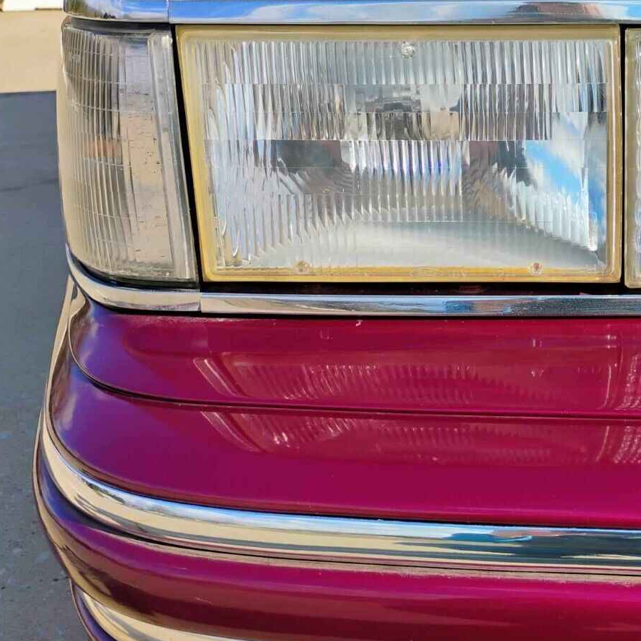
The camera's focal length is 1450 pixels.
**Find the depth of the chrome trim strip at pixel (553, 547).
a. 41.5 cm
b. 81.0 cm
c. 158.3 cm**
b.

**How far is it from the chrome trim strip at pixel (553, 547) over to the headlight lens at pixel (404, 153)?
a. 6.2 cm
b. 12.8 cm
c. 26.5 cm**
c.

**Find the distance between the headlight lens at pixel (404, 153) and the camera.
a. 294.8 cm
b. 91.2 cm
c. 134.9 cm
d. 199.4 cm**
b.

